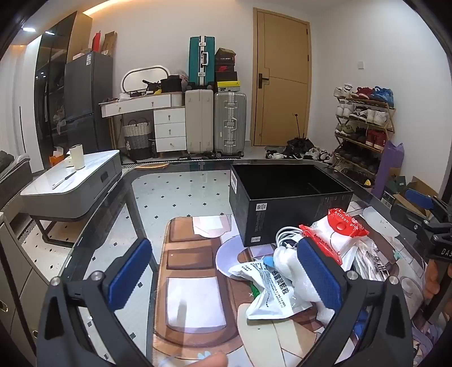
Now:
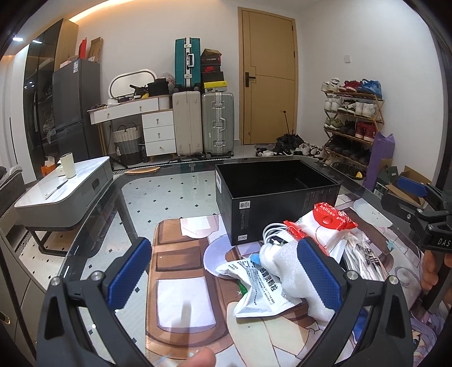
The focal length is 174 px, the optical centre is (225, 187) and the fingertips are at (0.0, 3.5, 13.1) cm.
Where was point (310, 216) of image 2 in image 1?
[325, 222]
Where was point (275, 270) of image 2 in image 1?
[289, 273]
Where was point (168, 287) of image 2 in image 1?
[178, 285]
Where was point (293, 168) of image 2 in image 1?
[307, 172]
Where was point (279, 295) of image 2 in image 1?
[290, 298]
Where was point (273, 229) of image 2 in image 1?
[286, 232]
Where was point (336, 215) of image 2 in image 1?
[349, 221]
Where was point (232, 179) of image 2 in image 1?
[247, 180]
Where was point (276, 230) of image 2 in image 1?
[289, 233]
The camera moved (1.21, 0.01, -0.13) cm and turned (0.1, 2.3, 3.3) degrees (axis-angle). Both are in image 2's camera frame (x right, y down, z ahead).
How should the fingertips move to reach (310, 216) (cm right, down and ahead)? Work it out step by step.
Match in image 1: (325, 222)
Lens distortion: too large to triangulate
Estimated depth: about 17.3 cm
Right of the camera: about 9.4 cm
Down from the camera: about 3.2 cm
From the fingertips = (right, down, depth) - fingertips = (9.4, 3.2, 17.3) - (0.0, 3.5, 13.1) = (9.4, -0.3, 4.2) cm
Is that point where the fingertips would close? no
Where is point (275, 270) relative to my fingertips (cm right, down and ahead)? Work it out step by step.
Match in image 1: (289, 273)
Lens distortion: too large to triangulate
Estimated depth: about 14.9 cm
Right of the camera: about 4.9 cm
Down from the camera: about 8.0 cm
From the fingertips = (right, down, depth) - fingertips = (4.9, 8.0, 14.9) - (0.0, 3.5, 13.1) = (4.9, 4.5, 1.8) cm
Is that point where the fingertips would close? no
